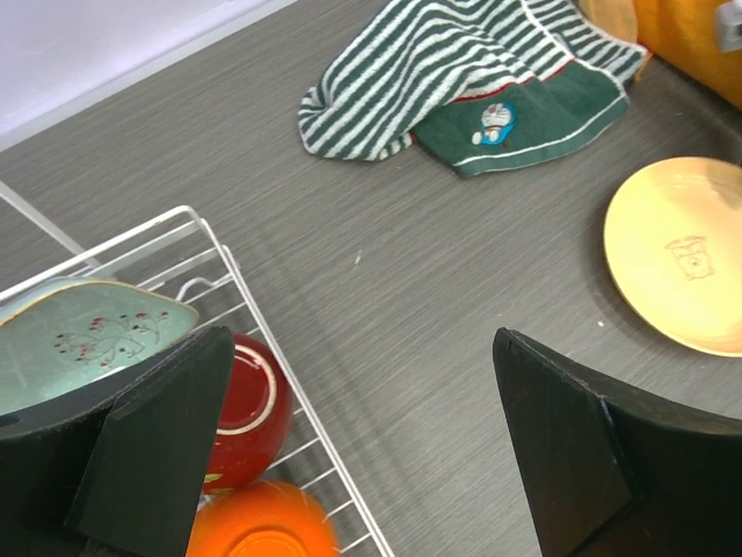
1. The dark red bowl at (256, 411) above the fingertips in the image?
no
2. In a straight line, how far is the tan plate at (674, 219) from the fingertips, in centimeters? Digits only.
44.1
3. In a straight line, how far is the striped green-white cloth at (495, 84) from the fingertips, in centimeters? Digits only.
36.7
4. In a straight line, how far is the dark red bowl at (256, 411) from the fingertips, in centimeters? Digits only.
16.8
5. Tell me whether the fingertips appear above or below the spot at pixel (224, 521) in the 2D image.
above
